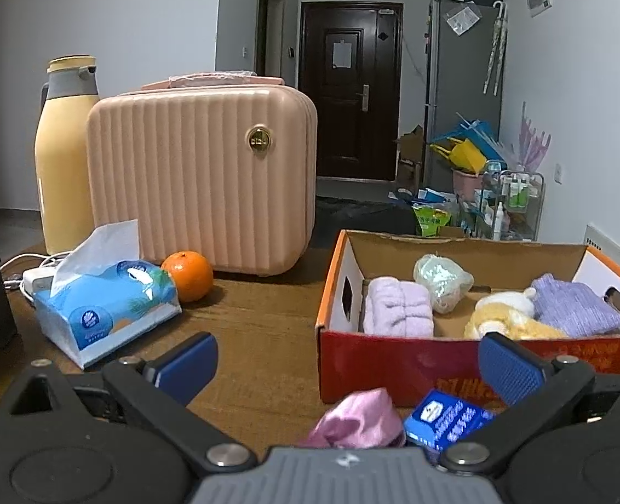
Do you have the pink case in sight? Yes
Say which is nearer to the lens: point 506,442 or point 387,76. Point 506,442 is closer.
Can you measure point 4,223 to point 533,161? Best guess: 4.308 metres.
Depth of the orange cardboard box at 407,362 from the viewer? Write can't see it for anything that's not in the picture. Roughly 0.280 metres.
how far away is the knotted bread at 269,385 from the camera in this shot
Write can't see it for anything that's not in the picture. can't see it
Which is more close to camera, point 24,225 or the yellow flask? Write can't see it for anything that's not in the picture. Looks like the yellow flask.
